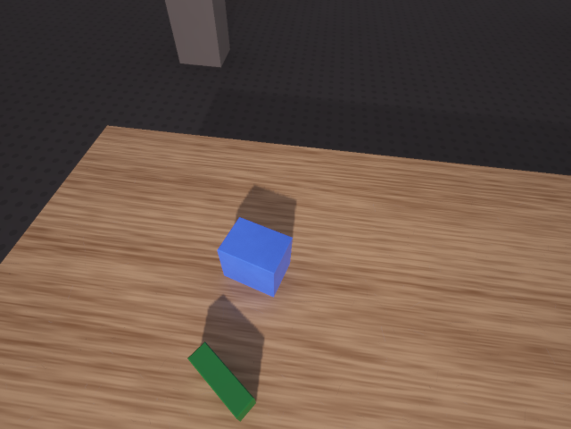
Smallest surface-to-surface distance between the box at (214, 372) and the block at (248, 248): 6.9cm
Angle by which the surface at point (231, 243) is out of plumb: 90°
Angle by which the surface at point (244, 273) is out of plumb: 0°
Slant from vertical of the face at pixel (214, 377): 90°
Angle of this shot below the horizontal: 53°
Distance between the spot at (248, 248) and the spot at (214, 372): 10.4cm
